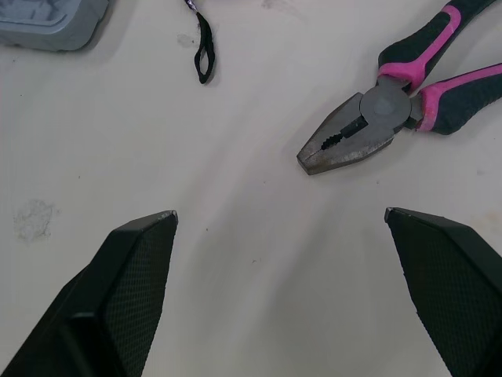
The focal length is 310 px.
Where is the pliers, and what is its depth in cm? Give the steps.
Pixel: (361, 127)
Edge pixels: (378, 56), (433, 131)
Size in the image = √((433 − 378)² + (131 − 56)²) = 93 px
Real size ≈ 4.3 cm
Depth = focal length × real size / size in the image = 310 × 4.3 / 93 = 14.3 cm
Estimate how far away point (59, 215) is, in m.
0.182
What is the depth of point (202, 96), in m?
0.179
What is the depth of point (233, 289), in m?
0.148
